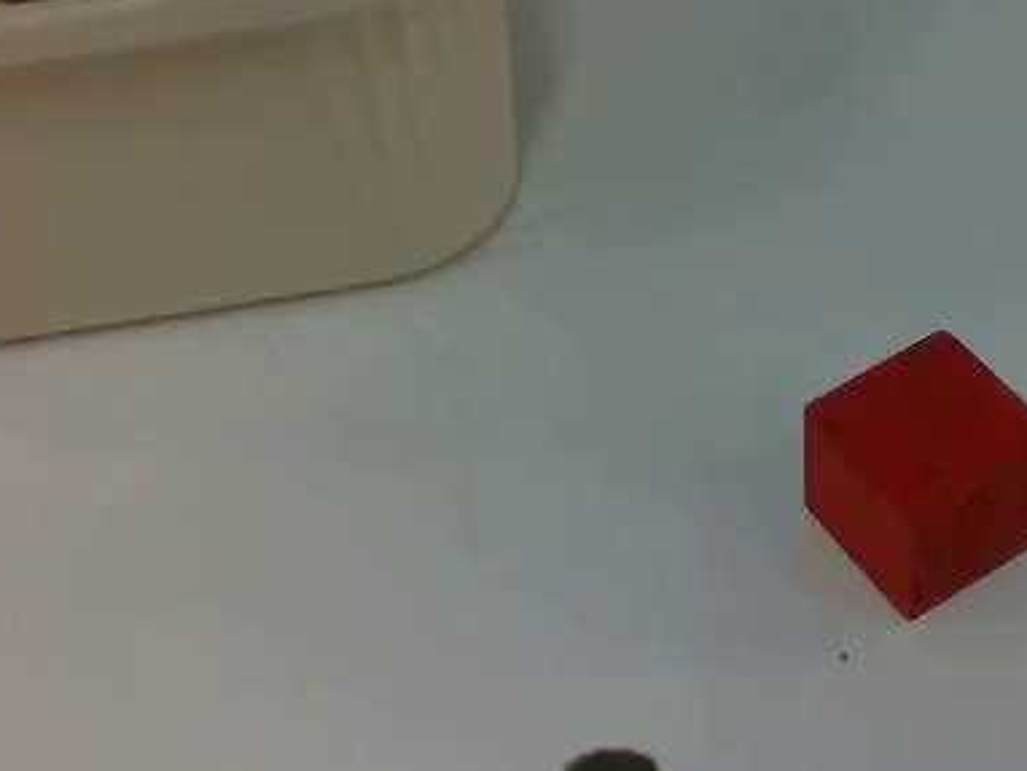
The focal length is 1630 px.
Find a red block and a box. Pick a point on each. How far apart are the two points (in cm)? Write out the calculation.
Red block: pixel (931, 471), depth ≈ 42.7 cm
Box: pixel (170, 162), depth ≈ 47.6 cm
Gap in the image plane ≈ 23.1 cm
Depth gap = 47.6 - 42.7 = 4.9 cm
Total distance = √(gap in the image plane² + depth gap²) = √(23.1² + 4.9²) = 23.6 cm
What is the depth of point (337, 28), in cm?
44.8
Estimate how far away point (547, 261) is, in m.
0.549
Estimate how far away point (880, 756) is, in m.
0.426
